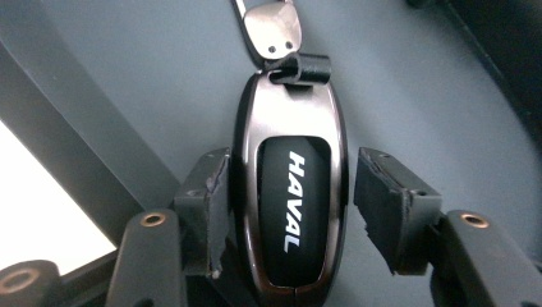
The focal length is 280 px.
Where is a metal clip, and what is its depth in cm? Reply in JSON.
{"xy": [271, 27], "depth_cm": 10.2}
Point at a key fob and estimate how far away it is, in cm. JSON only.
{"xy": [288, 175], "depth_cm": 8.5}
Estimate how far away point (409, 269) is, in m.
0.069
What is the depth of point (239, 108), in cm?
8.7
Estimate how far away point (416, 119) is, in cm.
11.7
